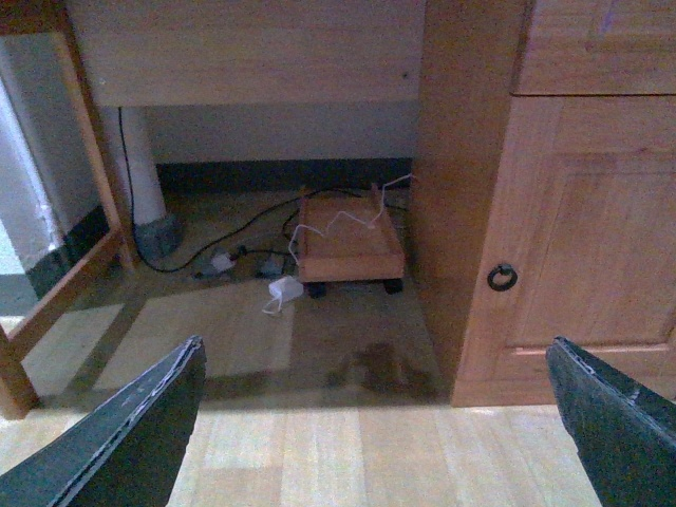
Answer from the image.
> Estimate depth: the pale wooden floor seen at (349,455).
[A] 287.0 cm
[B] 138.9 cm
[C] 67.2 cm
C
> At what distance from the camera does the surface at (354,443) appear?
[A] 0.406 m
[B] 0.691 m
B
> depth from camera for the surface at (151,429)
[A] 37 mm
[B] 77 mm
B
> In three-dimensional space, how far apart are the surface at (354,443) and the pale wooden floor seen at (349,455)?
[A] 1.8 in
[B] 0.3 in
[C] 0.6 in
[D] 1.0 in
D
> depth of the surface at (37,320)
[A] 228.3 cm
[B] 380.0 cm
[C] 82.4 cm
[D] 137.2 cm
C
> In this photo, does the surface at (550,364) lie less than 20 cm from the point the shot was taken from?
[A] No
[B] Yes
B
